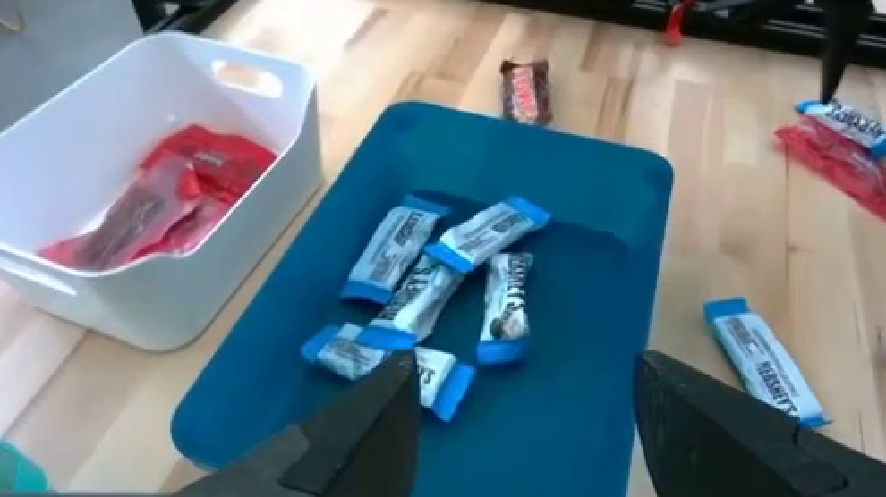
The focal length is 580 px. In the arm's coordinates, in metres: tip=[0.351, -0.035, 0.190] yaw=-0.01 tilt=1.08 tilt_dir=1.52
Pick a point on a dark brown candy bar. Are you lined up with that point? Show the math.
Dark brown candy bar: pixel (525, 77)
Where the gripper would land if it went straight down: below the image
Offset right in the image ~ 0.041 m
Offset up in the image ~ 0.387 m
Image right, in the arm's axes = (cos(yaw), sin(yaw)) = (cos(-0.01), sin(-0.01)) = (1.000, -0.010)
Image up, in the arm's axes = (-sin(yaw), cos(yaw)) = (0.010, 1.000)
Move = offset right * image right + offset up * image up = 0.041 * (1.000, -0.010) + 0.387 * (0.010, 1.000) = (0.045, 0.387) m
Target = tip + move = (0.351, -0.035) + (0.045, 0.387) = (0.396, 0.352) m
Distance to move = sqrt(0.045**2 + 0.387**2) = 0.390 m
Lined up (within 0.02 m)? 0.390 >= 0.02, so no
